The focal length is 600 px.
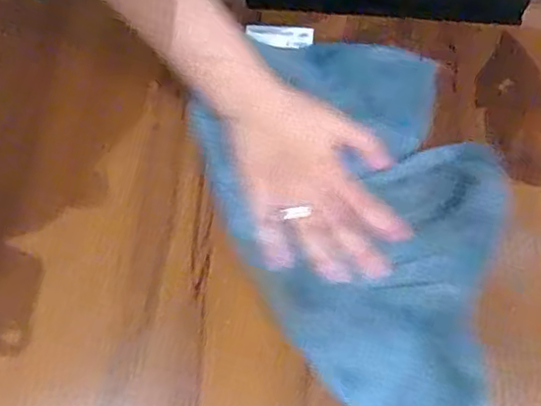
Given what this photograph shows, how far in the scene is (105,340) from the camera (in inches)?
18.14

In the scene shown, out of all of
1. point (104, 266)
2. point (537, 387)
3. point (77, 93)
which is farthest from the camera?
point (77, 93)

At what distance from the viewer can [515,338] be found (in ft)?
1.462

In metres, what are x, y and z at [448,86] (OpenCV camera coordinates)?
(0.162, -0.106, 0.540)

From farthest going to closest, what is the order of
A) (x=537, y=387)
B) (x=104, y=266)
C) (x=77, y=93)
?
1. (x=77, y=93)
2. (x=104, y=266)
3. (x=537, y=387)

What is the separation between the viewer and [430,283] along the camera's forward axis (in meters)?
0.455

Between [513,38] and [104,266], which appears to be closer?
[104,266]

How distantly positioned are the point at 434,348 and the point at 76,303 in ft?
0.895

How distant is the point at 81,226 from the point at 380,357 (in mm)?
258

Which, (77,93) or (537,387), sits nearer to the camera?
(537,387)

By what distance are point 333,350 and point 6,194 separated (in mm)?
298

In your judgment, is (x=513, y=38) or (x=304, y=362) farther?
(x=513, y=38)

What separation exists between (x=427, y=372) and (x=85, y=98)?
14.33 inches

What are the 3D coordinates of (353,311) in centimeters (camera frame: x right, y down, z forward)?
(6.4, 8.3, 45.9)

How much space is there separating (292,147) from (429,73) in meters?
0.155

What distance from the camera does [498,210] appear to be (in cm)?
46.7

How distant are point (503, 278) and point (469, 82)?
18.9cm

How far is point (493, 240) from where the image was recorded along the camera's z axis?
0.461m

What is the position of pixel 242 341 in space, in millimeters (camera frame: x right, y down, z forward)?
(-21, 105, 460)

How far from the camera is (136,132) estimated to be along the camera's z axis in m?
0.523

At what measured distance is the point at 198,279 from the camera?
18.83 inches

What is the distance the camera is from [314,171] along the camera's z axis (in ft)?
1.559

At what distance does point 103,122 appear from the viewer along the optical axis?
0.528 meters
